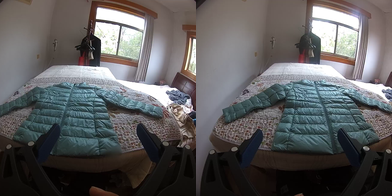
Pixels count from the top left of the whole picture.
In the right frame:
How long would a straight line from the coat rack at (309, 45) to the bed at (243, 129) be?
Options: 47 cm | 192 cm | 75 cm | 120 cm
192 cm
How long would a straight line from the spot at pixel (270, 63) to the teal quilted puffer jacket at (319, 114) be?
Options: 1148 cm | 657 cm | 376 cm | 215 cm
215 cm
How long would a straight line from the spot at pixel (264, 165) to the spot at pixel (258, 103) be?
Options: 32 cm | 60 cm
32 cm
How long would a straight line from the spot at pixel (318, 168) to the spot at pixel (256, 62) be?
Options: 62 cm | 112 cm | 202 cm
202 cm
